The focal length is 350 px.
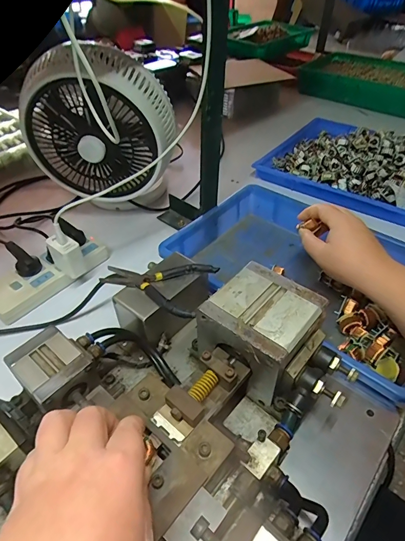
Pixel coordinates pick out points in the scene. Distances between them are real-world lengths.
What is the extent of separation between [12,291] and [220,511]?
41.0 centimetres

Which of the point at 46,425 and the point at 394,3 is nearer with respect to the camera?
the point at 46,425

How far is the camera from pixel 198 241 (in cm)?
57.0

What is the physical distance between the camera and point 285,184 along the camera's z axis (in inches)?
29.04

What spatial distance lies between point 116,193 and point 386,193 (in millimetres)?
494

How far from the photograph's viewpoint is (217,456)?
27.5cm

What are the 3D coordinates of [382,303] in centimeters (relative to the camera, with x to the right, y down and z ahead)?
(20.1, 3.6, 39.1)

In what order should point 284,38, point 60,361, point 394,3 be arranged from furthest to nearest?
point 394,3 > point 284,38 > point 60,361

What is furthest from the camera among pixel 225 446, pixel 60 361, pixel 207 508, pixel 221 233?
pixel 221 233

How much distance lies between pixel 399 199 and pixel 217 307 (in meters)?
0.487

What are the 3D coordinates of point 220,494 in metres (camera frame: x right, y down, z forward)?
(0.015, 0.195, 0.306)

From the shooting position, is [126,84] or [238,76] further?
[238,76]

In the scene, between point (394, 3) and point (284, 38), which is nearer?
point (284, 38)

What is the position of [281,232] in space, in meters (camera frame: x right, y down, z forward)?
(0.141, -0.067, 0.627)

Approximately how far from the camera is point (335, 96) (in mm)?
1160

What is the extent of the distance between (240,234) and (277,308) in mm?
323

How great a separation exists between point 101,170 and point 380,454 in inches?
21.72

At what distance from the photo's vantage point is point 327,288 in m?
0.522

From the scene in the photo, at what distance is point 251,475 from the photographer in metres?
0.275

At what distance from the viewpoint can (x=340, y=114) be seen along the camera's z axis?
1067 mm

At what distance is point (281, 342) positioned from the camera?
30.4 cm

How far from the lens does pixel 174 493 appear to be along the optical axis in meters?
0.252

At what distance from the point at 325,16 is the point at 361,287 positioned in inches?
57.77
